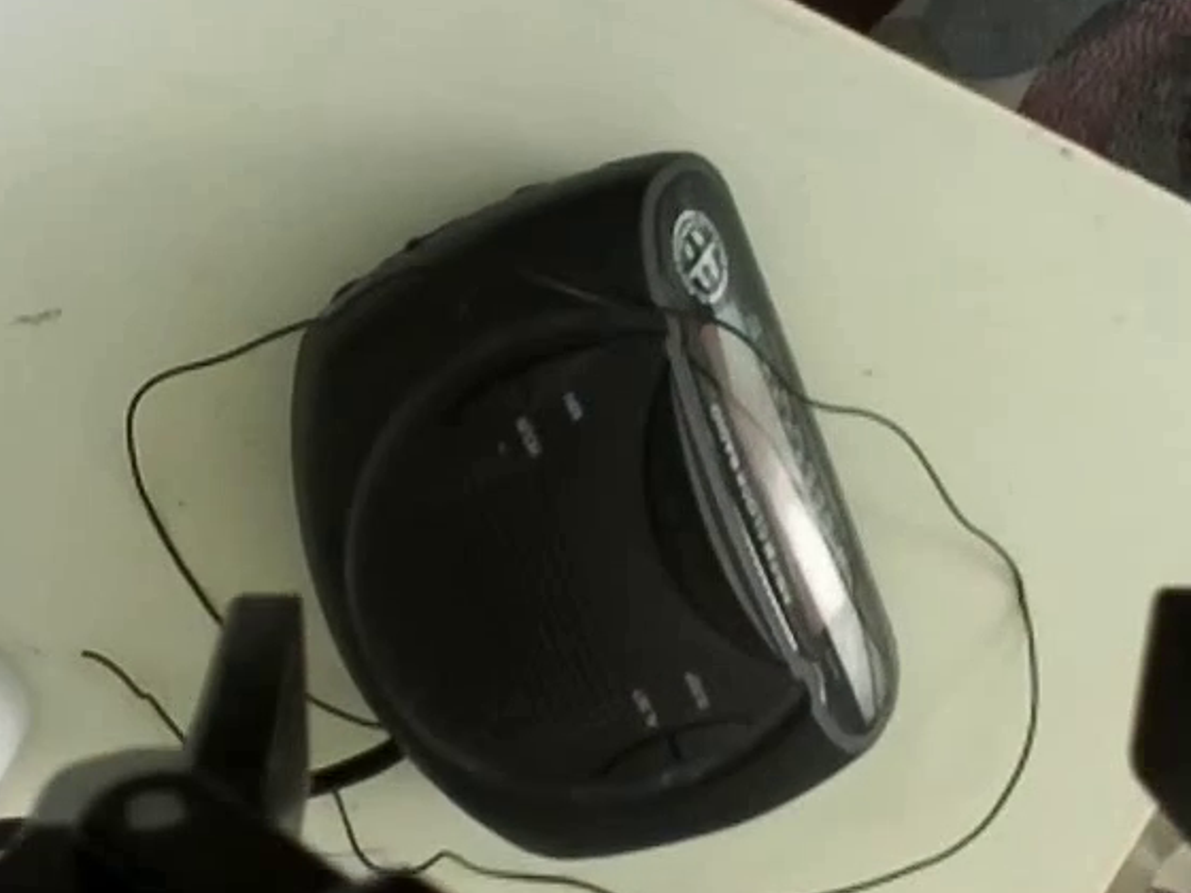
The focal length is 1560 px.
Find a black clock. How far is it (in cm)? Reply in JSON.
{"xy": [556, 530], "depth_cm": 29.2}
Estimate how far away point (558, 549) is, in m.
0.293
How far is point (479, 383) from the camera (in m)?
0.288
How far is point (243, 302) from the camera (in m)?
0.331
